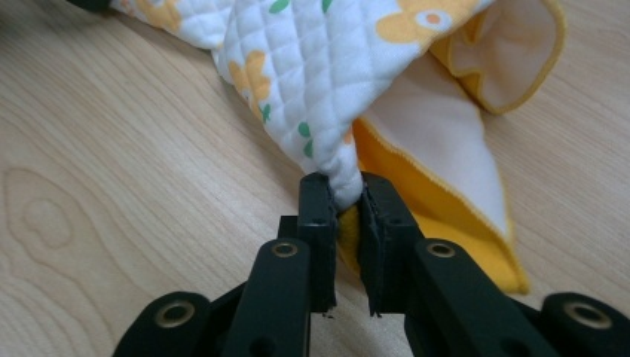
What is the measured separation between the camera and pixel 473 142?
0.137m

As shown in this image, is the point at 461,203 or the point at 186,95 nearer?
the point at 461,203

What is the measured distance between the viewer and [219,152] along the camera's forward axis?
137 mm

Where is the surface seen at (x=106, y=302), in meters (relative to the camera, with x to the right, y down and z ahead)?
(-0.069, 0.041, 0.106)

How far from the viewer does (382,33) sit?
0.080 meters

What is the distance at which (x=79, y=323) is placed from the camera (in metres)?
0.103

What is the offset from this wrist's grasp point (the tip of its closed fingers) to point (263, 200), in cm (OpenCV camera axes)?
(-2.9, 0.2, 1.5)

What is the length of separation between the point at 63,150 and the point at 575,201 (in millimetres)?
216

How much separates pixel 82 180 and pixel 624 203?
0.224 m

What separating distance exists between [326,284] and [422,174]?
2.08 inches

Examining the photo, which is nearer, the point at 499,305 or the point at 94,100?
the point at 499,305

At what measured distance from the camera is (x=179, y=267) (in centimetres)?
11.3

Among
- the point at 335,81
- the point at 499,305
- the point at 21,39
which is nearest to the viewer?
the point at 499,305

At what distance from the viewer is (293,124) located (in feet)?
0.311

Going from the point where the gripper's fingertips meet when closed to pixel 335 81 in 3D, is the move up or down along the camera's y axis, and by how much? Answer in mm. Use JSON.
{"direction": "up", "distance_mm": 32}

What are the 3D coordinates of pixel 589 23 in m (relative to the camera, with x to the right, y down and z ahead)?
(0.169, -0.095, 0.198)

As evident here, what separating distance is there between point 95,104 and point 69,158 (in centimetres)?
2.9

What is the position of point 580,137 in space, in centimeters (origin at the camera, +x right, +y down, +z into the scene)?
(12.6, -1.9, 15.2)

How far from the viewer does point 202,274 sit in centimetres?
11.2

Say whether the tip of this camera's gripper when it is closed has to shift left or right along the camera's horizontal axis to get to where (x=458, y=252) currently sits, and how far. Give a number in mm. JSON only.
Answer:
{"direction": "right", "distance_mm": 22}

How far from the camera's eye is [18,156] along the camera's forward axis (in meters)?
0.131

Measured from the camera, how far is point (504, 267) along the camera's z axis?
95mm

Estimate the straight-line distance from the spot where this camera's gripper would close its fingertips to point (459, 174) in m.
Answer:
0.047

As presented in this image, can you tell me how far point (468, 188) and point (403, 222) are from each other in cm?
5.5

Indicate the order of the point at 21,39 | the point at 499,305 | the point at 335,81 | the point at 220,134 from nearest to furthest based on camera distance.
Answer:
1. the point at 499,305
2. the point at 335,81
3. the point at 220,134
4. the point at 21,39

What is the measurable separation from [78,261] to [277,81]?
0.093 m

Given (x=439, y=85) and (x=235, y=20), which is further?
(x=439, y=85)
